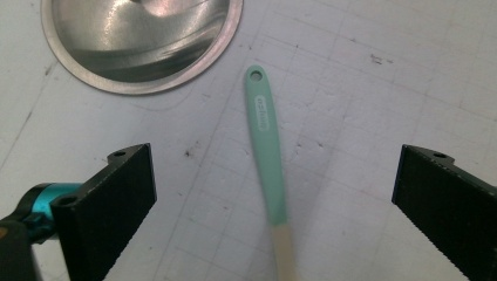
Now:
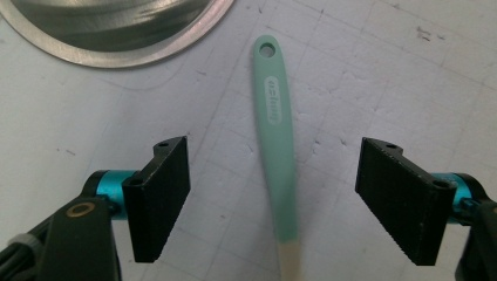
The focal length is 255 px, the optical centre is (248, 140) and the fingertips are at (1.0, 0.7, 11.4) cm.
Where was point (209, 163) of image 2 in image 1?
[213, 164]
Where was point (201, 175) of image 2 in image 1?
[207, 174]
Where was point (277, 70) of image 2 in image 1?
[264, 91]
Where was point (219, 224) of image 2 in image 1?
[223, 214]
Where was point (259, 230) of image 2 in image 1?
[256, 218]
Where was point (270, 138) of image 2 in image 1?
[261, 143]
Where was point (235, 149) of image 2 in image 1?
[234, 153]
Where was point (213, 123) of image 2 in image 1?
[216, 133]
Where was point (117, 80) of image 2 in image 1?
[142, 103]
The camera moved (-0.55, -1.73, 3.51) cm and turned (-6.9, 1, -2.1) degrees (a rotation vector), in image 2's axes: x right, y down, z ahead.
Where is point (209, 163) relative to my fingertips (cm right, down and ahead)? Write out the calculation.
In image 1: (213, 164)
Lens distortion: small
With the camera's turn undone = (213, 164) rotated by (6.9, -1, 2.1) degrees = (208, 132)
Disparity in y = 132 − 163 = -31 px
Pixels from centre = 132 − 140 = -8 px
Depth = (focal length × move down − pixels from centre × move ahead) ÷ disparity = (255 × (-1.73) − (-8) × 3.51) ÷ (-31) = (-441.15 − (-28.08)) ÷ (-31) = -413.07 ÷ (-31) = 13.3 cm
Right of the camera = (x − centre x) × depth ÷ focal length = (209 − 248) × 13.3 ÷ 255 = -2.0 cm
Down from the camera = (y − centre y) × depth ÷ focal length = (163 − 140) × 13.3 ÷ 255 = 1.2 cm
Offset = (right, down, depth) − fingertips = (-2.0, 1.2, 13.3) − (1.0, 0.7, 11.4) = (-3.0, 0.5, 1.9) cm
Between the fingers? no
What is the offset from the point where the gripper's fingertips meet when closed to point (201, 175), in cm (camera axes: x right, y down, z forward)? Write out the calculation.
In image 1: (207, 174)
Lens distortion: small
With the camera's turn undone = (207, 174) rotated by (6.9, -1, 2.1) degrees = (202, 142)
Disparity in y = 142 − 175 = -33 px
Pixels from centre = 142 − 140 = 2 px
Depth = (focal length × move down − pixels from centre × move ahead) ÷ disparity = (255 × (-1.73) − 2 × 3.51) ÷ (-33) = (-441.15 − 7.02) ÷ (-33) = -448.17 ÷ (-33) = 13.6 cm
Right of the camera = (x − centre x) × depth ÷ focal length = (201 − 248) × 13.6 ÷ 255 = -2.5 cm
Down from the camera = (y − centre y) × depth ÷ focal length = (175 − 140) × 13.6 ÷ 255 = 1.9 cm
Offset = (right, down, depth) − fingertips = (-2.5, 1.9, 13.6) − (1.0, 0.7, 11.4) = (-3.5, 1.2, 2.2) cm
Between the fingers? no
